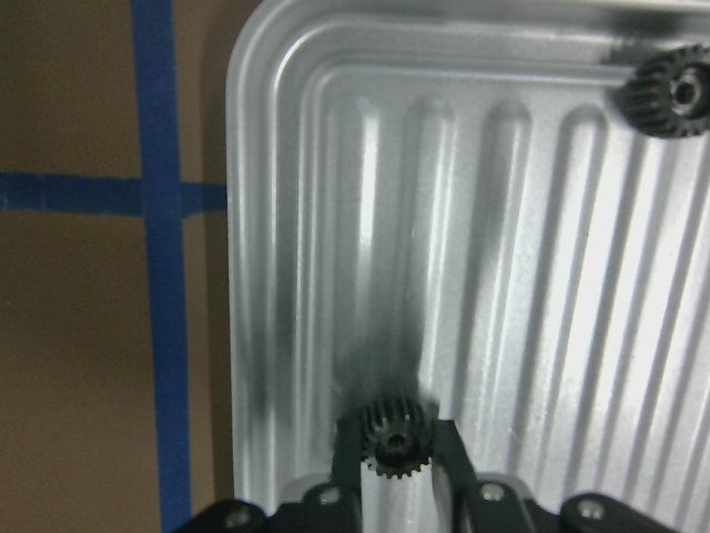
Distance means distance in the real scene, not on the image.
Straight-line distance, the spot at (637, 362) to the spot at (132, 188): 15.4cm.
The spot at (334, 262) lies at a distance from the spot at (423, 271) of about 2.5cm.
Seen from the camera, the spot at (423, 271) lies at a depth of 14.5cm.
